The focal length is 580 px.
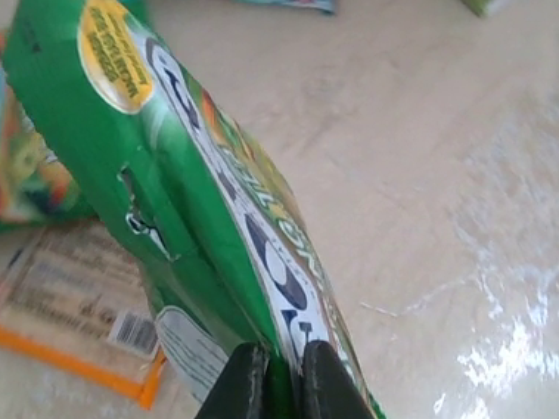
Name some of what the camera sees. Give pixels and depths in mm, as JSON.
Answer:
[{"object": "small orange bar", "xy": [68, 309], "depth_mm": 287}]

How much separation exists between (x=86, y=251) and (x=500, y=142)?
0.267 meters

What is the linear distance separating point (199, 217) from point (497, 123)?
0.341m

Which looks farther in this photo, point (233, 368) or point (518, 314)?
point (518, 314)

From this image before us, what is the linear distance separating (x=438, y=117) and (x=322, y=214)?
0.108 m

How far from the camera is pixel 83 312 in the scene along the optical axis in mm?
287

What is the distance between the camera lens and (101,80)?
0.266 ft

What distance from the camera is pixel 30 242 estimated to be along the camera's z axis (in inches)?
11.69

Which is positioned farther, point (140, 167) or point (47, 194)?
point (47, 194)

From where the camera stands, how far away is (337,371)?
77 millimetres

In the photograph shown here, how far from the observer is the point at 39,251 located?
293mm

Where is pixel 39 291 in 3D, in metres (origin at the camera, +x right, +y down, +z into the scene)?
(-0.120, 0.041, 0.288)

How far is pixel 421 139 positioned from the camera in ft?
1.206

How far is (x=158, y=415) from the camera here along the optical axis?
293 millimetres

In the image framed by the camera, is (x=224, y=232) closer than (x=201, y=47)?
Yes

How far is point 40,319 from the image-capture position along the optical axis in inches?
11.21

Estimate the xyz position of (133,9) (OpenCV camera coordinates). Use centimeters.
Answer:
(-8.9, -12.2, 34.3)

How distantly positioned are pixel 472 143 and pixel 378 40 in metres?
0.094
